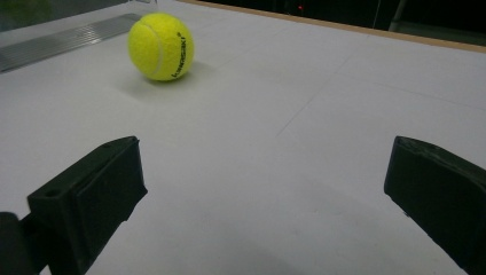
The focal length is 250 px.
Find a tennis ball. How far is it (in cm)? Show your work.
Location: (161, 44)
Edges: (128, 46), (193, 46)
Size in pixels = 193 - 128 = 65 px
True size ≈ 6.1 cm
Depth = focal length · true size / size in pixels = 250 · 6.1 / 65 = 23.5 cm
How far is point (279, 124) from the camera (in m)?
0.210
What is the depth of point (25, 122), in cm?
21.8
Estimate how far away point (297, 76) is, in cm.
27.5
